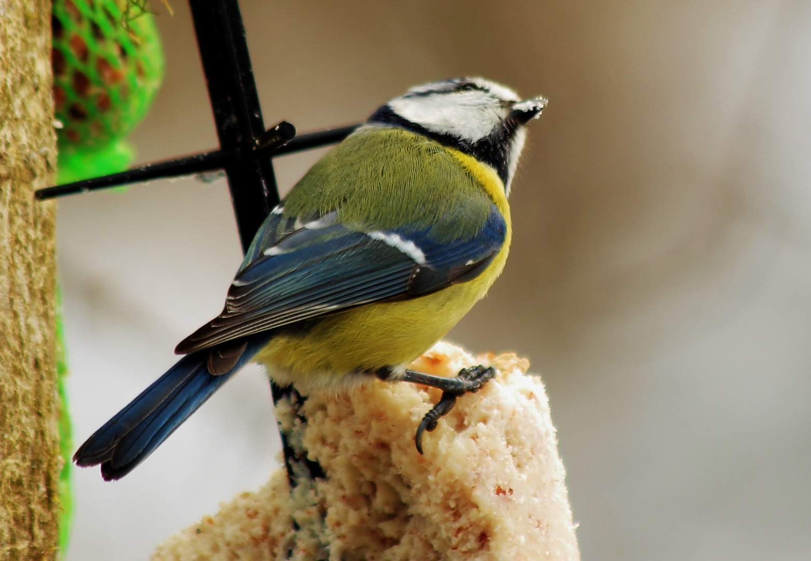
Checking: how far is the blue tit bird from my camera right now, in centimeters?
24.4 cm
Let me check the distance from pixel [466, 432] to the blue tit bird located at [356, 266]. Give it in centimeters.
4.1 cm
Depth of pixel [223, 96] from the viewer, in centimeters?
22.0 cm
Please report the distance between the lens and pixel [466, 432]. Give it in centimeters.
22.5 cm
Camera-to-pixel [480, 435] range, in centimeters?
22.3 cm
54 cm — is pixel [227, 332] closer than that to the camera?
Yes
